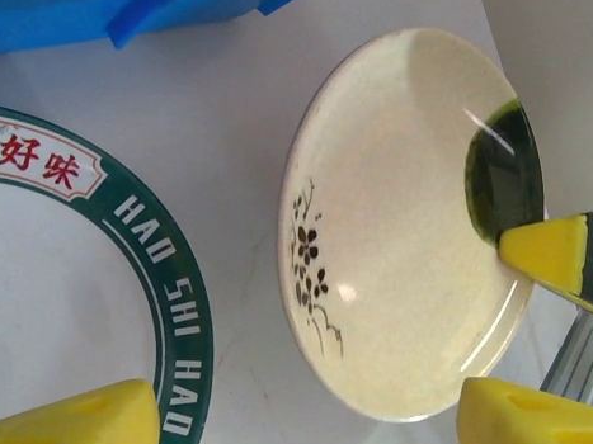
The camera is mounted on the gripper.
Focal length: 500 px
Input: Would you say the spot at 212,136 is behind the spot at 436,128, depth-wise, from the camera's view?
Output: Yes
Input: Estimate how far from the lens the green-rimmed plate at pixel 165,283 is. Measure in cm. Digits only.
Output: 21.4
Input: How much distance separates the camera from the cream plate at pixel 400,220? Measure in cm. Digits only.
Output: 21.4
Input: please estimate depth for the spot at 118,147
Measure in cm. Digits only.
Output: 22.1
